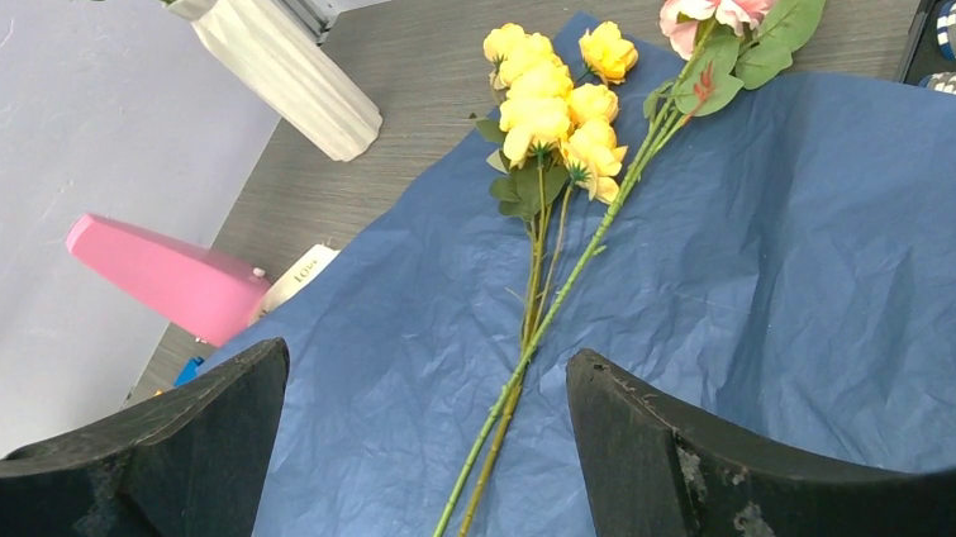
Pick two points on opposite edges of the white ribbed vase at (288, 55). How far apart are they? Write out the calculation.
Actual size ≈ 7.8 cm
Edges: (254, 90), (308, 36)
Apparent size = √((308 − 254)² + (90 − 36)²) = 76 px
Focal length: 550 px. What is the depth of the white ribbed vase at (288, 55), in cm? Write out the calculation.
Depth = focal length × actual size ÷ apparent size = 550 × 7.8 ÷ 76 = 56.4 cm
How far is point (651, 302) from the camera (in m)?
0.364
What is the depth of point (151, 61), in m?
0.737
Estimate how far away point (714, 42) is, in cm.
38.4
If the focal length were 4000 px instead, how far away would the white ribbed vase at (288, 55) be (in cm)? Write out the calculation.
Depth = focal length × actual size ÷ apparent size = 4000 × 7.8 ÷ 76 = 410.5 cm
